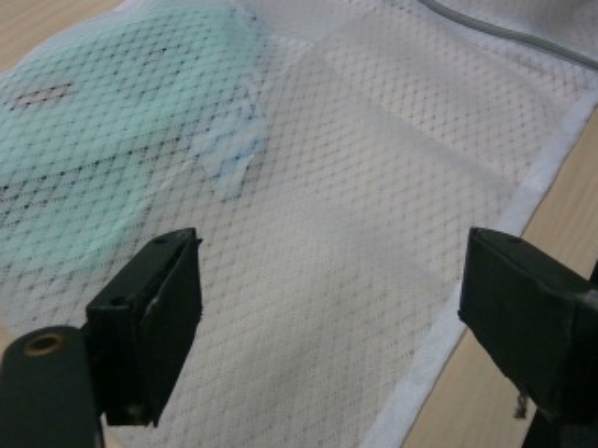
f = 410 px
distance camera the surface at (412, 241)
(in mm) It's about 192 millimetres away.
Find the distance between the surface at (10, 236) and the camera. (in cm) 18.9 centimetres or so.
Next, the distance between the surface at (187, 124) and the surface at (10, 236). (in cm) Close to 9.9 centimetres.
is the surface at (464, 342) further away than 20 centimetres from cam No
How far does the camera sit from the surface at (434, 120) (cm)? 23.2 centimetres from the camera.
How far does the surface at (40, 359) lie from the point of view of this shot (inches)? Somewhere near 2.4 inches.
